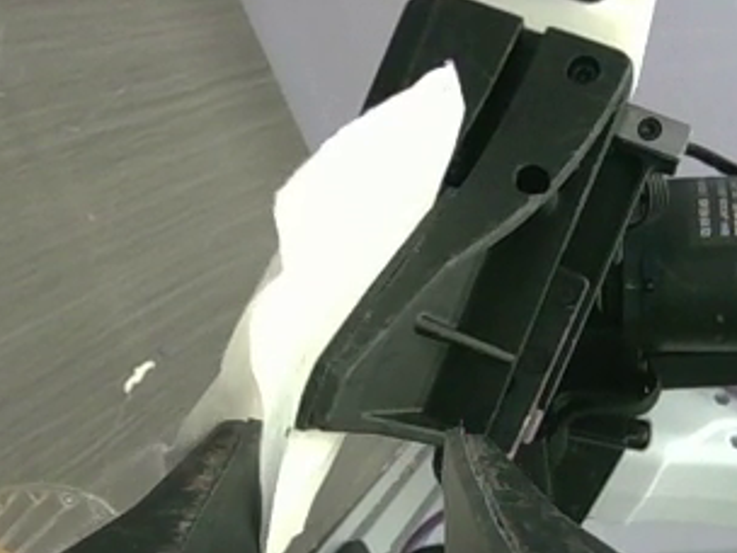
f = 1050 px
Of the point at (x=321, y=115) and the point at (x=464, y=474), the camera is farther from the point at (x=321, y=115).
A string stretched from the point at (x=464, y=474) to the point at (x=466, y=355) would measure 12.2 cm.
From the camera's viewpoint, the farther of the point at (x=466, y=355) and the point at (x=163, y=258) is the point at (x=163, y=258).
